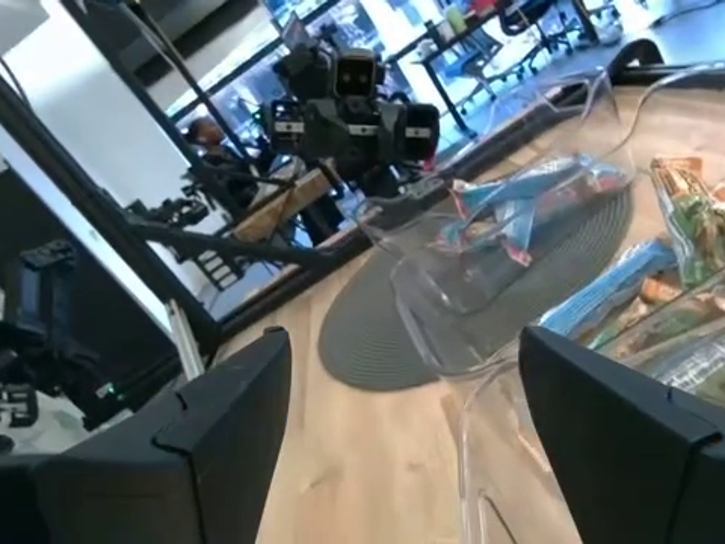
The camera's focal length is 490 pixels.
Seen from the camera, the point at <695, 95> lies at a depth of 0.533 metres.
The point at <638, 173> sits 0.473 metres from the camera.
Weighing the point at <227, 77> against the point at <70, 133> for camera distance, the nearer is the point at <70, 133>.
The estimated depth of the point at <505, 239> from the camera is 0.481 metres.
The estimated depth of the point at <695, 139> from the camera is 0.459 metres.
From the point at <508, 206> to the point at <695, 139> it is 0.185 metres.
